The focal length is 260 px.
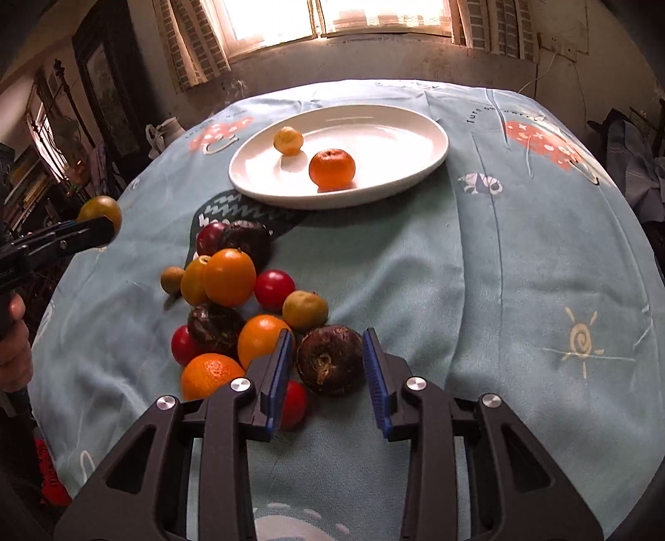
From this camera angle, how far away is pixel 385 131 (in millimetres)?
298

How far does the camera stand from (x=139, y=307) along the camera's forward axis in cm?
20.7

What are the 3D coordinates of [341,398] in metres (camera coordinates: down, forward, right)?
(0.071, 0.131, 0.007)

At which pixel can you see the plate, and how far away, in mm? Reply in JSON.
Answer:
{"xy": [395, 137], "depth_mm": 285}

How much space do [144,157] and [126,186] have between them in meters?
0.504

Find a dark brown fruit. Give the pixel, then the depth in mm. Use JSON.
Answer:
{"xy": [330, 360], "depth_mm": 128}

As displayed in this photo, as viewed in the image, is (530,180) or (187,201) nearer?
(530,180)

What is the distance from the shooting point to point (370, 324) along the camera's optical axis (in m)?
0.151

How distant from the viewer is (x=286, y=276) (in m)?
0.174

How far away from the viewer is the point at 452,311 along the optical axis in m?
0.136

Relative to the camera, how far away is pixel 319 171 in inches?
8.72

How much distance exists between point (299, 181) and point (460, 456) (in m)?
0.275

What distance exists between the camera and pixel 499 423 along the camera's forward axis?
2.10 inches

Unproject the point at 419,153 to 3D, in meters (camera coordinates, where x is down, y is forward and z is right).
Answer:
(-0.130, 0.250, 0.099)

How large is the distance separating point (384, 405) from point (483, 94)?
612 millimetres

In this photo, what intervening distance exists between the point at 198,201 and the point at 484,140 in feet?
1.230

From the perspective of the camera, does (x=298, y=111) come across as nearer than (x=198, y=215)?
No

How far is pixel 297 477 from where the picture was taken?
0.104 metres

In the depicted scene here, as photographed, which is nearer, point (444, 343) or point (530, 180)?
point (444, 343)
